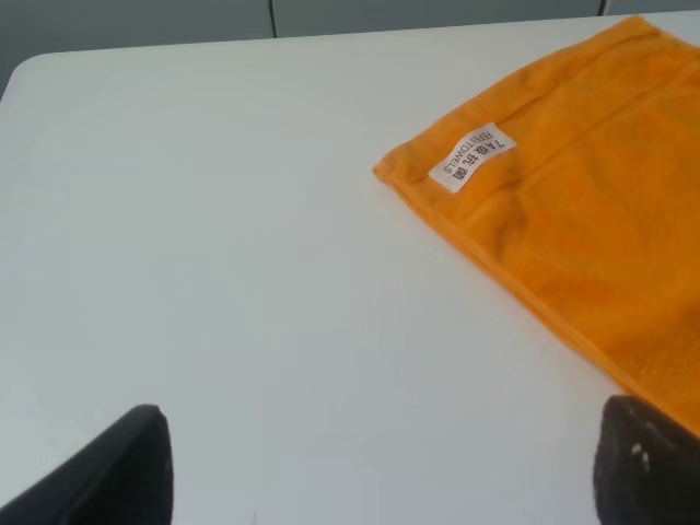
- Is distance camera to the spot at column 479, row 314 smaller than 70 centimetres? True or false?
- True
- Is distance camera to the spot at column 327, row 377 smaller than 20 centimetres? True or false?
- False
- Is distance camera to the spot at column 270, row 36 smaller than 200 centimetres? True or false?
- True
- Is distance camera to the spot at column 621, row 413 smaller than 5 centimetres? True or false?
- False
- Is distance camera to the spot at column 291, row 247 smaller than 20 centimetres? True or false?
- False
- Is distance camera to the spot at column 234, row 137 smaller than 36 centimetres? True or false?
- False
